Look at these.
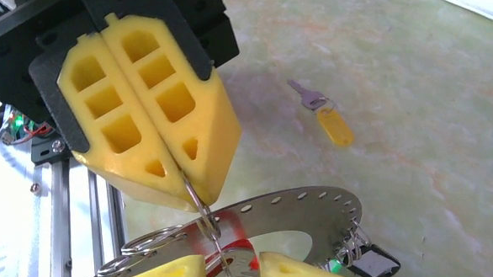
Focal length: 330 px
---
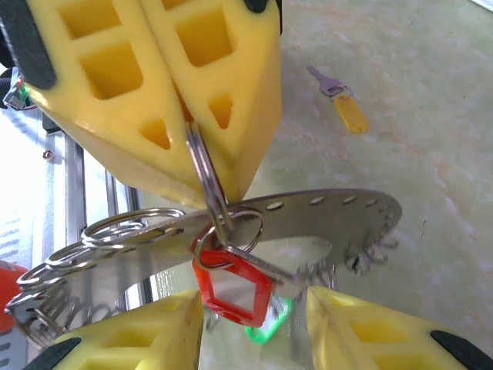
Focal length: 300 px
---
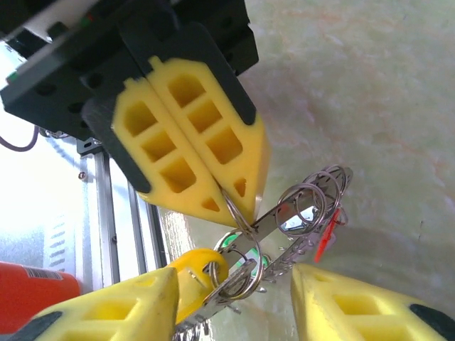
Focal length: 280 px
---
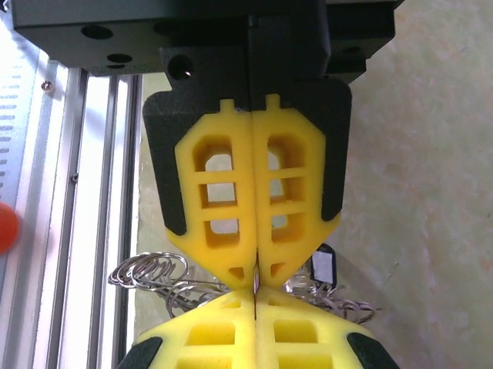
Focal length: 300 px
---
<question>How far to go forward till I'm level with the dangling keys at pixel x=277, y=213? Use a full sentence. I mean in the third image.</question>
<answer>The dangling keys at pixel x=277, y=213 lie ahead of the gripper tips, along the gripper axis, by 0.024 m.</answer>
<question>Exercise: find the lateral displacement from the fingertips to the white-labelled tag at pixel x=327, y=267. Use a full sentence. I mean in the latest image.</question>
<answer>Measured sideways from the fingers, the position of the white-labelled tag at pixel x=327, y=267 is 0.063 m to the right.</answer>
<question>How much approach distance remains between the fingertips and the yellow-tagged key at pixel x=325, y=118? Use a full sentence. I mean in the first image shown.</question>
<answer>The fingertips would draw even with the yellow-tagged key at pixel x=325, y=118 after a forward move of 0.244 m.</answer>
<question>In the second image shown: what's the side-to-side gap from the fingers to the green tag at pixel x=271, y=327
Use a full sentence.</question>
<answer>Lining my fingers up with the green tag at pixel x=271, y=327 takes a sideways move of 0.015 m to the right.</answer>
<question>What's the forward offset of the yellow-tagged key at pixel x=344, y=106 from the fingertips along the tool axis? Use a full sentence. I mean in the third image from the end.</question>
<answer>The yellow-tagged key at pixel x=344, y=106 lies ahead of the gripper tips, along the gripper axis, by 0.247 m.</answer>
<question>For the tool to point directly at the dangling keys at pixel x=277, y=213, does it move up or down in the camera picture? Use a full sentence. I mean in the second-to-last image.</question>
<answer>To point straight at the dangling keys at pixel x=277, y=213, the robot's hand shifts in its camera picture up.</answer>
